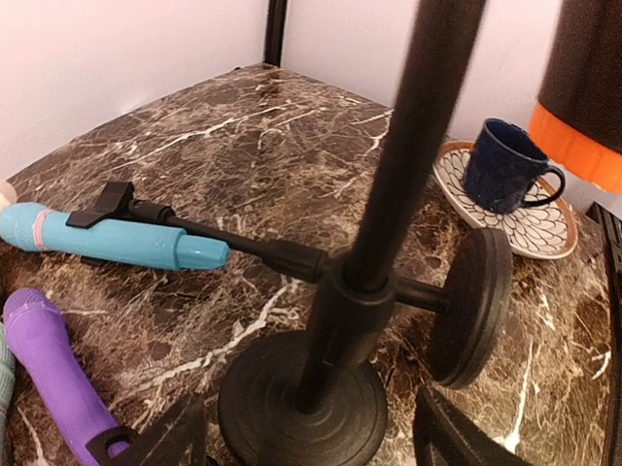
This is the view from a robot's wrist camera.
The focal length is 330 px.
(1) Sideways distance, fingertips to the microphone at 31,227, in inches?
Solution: 9.3 in left
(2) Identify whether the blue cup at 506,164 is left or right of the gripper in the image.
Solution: right
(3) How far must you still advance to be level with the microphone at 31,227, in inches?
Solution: roughly 5.5 in
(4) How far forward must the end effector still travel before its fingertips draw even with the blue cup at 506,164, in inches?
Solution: roughly 9.6 in
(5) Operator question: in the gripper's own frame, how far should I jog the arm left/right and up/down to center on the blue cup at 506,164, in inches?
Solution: 8.3 in right, 1.3 in up
